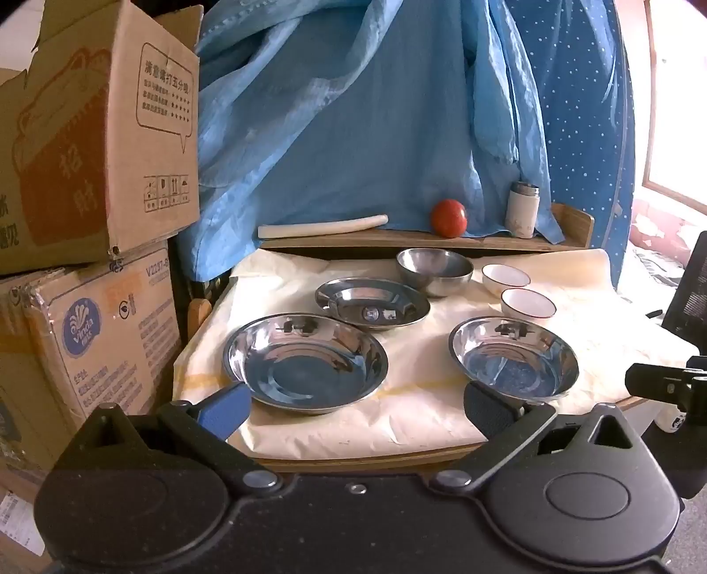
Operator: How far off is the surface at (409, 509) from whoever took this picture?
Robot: 51mm
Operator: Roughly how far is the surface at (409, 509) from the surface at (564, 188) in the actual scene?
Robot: 842mm
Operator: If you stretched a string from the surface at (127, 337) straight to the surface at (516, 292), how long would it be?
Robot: 532mm
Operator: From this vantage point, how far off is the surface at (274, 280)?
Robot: 545mm
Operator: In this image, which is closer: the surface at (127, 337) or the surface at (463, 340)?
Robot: the surface at (127, 337)
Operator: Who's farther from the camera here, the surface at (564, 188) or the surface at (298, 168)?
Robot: the surface at (564, 188)
